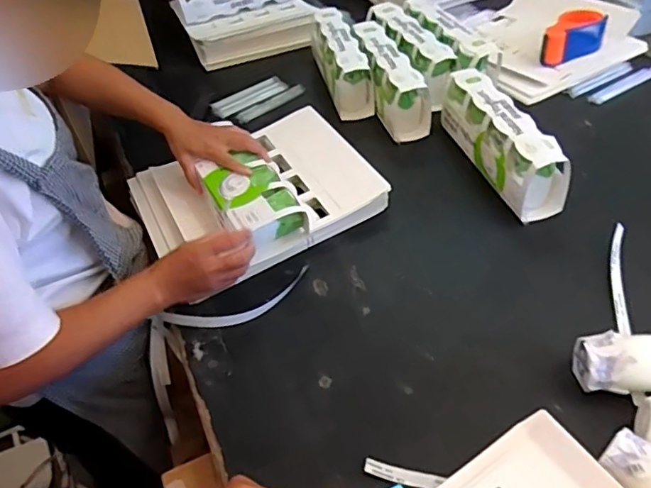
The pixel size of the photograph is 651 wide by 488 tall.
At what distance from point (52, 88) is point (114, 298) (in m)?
0.34

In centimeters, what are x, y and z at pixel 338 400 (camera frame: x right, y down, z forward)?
(1.5, 17.2, 60.5)

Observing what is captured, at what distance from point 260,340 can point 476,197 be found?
1.256 feet

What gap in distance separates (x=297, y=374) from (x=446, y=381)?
168 millimetres

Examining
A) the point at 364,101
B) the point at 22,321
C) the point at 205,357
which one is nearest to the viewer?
the point at 22,321

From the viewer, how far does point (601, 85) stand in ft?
3.19

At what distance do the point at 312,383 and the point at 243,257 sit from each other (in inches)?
6.49

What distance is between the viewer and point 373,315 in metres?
0.68

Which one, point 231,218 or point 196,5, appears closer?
point 231,218

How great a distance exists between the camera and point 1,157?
0.51 m

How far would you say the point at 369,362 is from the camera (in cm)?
63.0

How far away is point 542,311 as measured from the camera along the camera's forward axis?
66.8 centimetres

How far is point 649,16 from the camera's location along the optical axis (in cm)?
242.4

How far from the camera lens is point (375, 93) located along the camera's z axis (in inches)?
37.33

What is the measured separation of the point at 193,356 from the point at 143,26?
0.71 meters

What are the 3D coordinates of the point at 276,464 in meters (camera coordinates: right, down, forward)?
(-0.050, 0.225, 0.562)

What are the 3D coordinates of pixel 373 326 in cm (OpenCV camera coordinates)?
(5.8, 10.0, 66.3)

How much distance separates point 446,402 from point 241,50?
33.99 inches

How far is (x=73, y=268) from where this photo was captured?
2.038ft

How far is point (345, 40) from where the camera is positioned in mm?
980

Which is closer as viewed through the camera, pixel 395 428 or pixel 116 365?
pixel 395 428

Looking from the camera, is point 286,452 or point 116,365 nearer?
point 286,452

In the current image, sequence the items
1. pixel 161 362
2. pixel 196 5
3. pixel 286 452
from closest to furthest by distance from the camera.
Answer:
pixel 286 452
pixel 161 362
pixel 196 5
